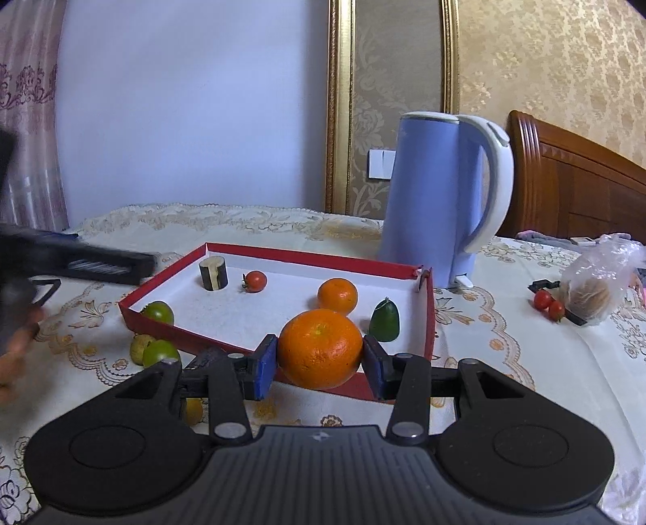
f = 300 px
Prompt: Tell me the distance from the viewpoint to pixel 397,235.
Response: 16.0 in

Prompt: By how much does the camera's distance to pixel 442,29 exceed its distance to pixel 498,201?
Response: 14.9 in

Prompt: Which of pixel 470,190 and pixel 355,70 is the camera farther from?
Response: pixel 355,70

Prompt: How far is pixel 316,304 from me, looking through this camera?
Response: 13.8 in

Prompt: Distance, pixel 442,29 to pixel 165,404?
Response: 42.8 in

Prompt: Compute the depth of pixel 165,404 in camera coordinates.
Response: 2.5 in

